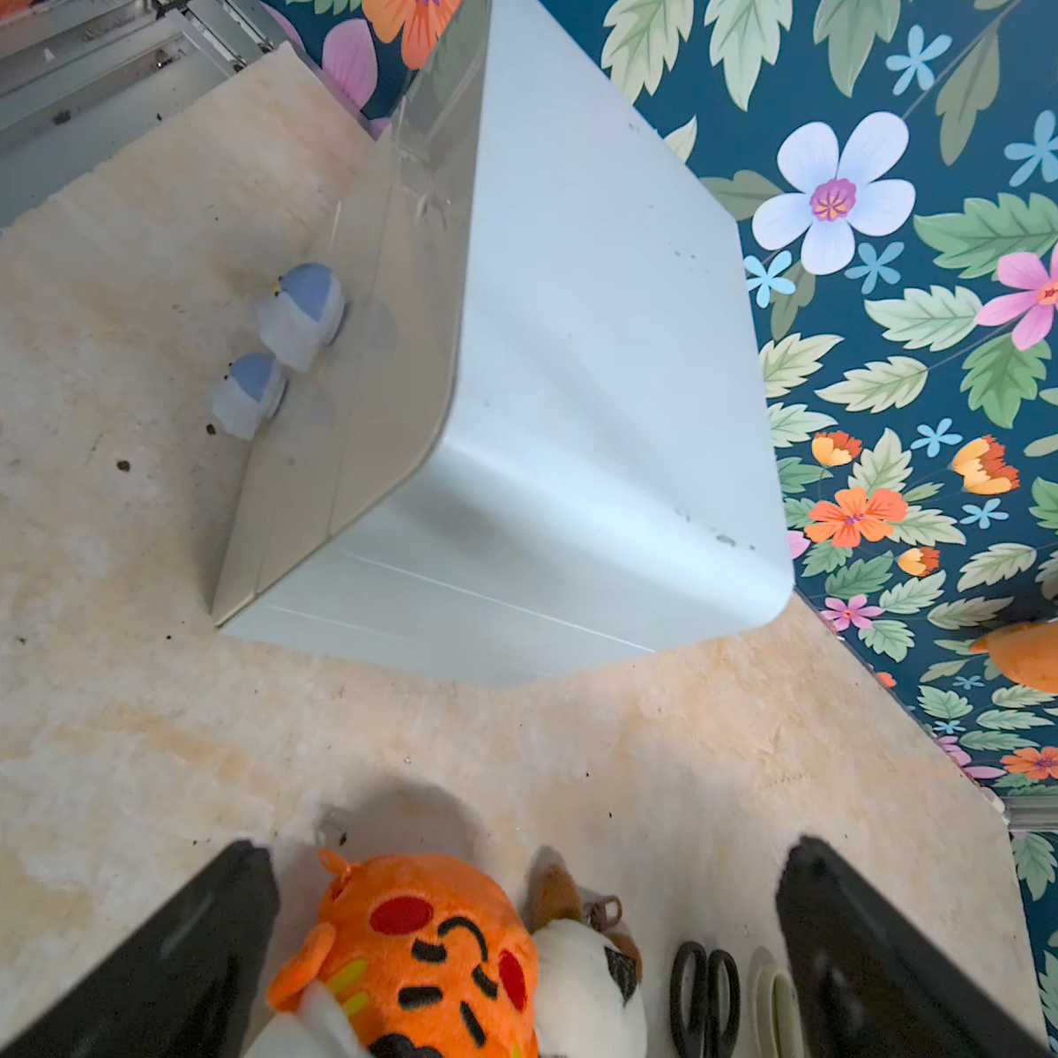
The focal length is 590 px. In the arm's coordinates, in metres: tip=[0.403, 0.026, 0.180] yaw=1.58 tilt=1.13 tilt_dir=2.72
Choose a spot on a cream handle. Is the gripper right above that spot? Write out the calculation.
Cream handle: pixel (772, 1003)
Where the gripper would land: (222, 871)
Offset right in the image ≈ 0.337 m
Offset up in the image ≈ -0.070 m
Image right, in the arm's axes = (cos(yaw), sin(yaw)) = (cos(1.58), sin(1.58)) = (-0.009, 1.000)
Image up, in the arm's axes = (-sin(yaw), cos(yaw)) = (-1.000, -0.009)
Move = offset right × image right + offset up × image up = 0.337 × (-0.009, 1.000) + (-0.070) × (-1.000, -0.009) = (0.067, 0.338) m
New position = tip + move = (0.403, 0.026) + (0.067, 0.338) = (0.470, 0.364) m
Length of the move = √(0.067² + 0.338²) = 0.345 m
Lined up (within 0.02 m)? 0.345 ≥ 0.02, so no
